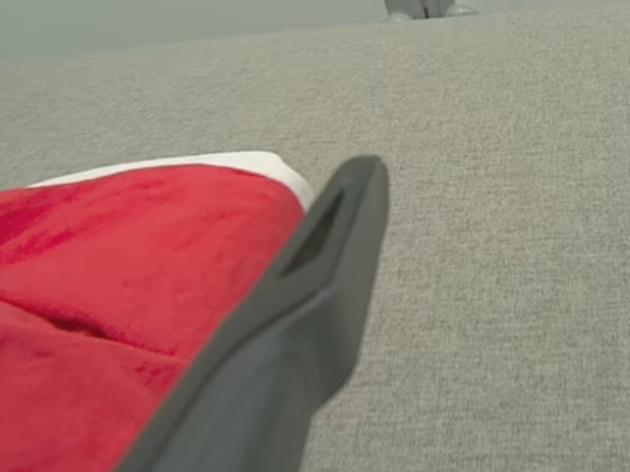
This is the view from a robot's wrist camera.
depth reading for the spot at pixel (444, 440)	21.7 centimetres
depth reading for the spot at pixel (131, 286)	24.5 centimetres
depth reading for the spot at pixel (571, 421)	20.8 centimetres
